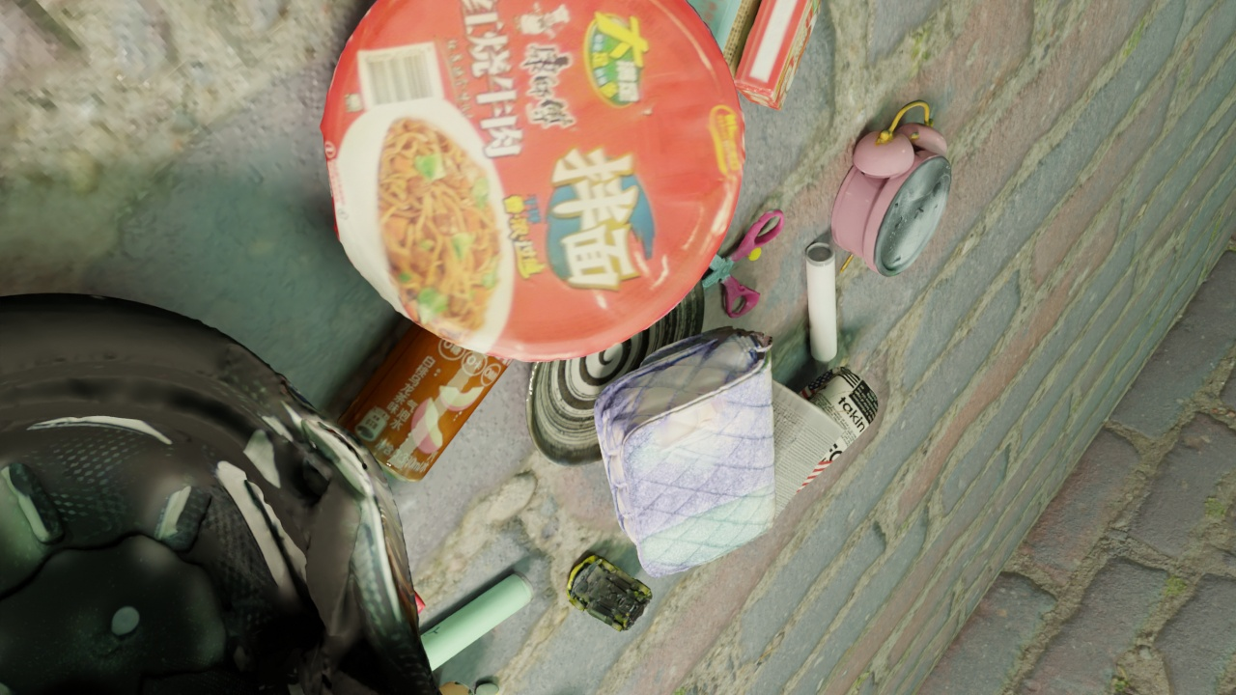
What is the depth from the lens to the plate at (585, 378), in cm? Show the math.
Opposite edges: (526, 414), (702, 325)
Actual size parallel to the image plane ≈ 14.3 cm
Size in pixels = √((702 − 526)² + (414 − 325)²) = 197 px
Focal length ≈ 890 px
Depth = focal length × actual size ÷ size in pixels = 890 × 14.3 ÷ 197 = 64.6 cm
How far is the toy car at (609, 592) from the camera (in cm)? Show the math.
Opposite edges: (570, 571), (642, 614)
Actual size parallel to the image plane ≈ 7.5 cm
Size in pixels = √((642 − 570)² + (614 − 571)²) = 84 px
Depth = focal length × actual size ÷ size in pixels = 890 × 7.5 ÷ 84 = 79.5 cm
